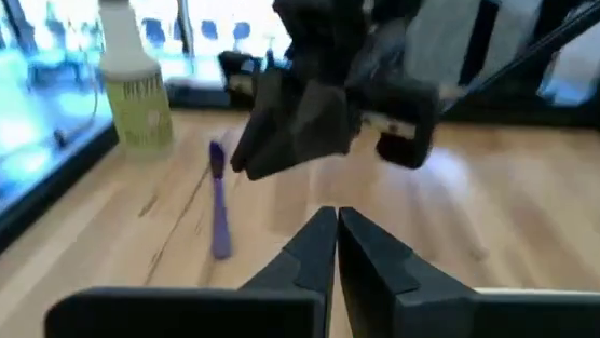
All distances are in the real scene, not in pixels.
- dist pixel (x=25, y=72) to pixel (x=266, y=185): 348.3 centimeters
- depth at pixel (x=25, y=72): 293.2 centimeters
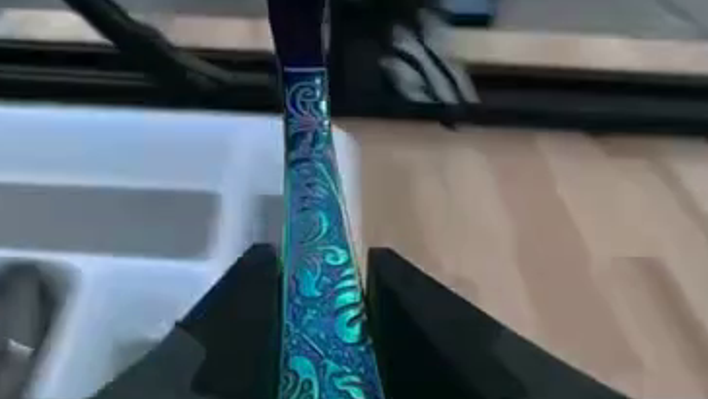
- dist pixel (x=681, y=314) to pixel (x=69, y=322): 29.7 centimeters
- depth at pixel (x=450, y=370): 6.9 centimeters
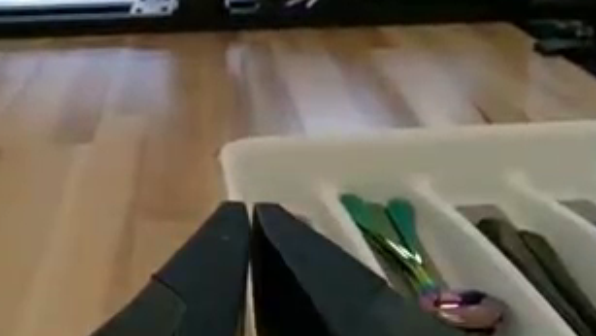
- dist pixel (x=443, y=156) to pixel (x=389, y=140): 3.8 centimeters
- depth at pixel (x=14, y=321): 32.4 centimeters
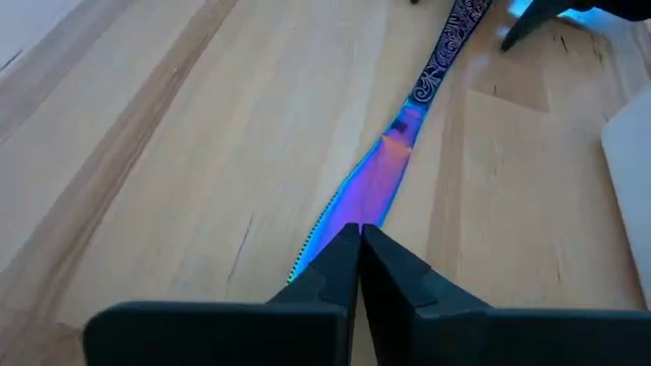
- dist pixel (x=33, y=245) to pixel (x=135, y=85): 7.3 centimeters
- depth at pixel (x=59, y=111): 13.1 centimeters
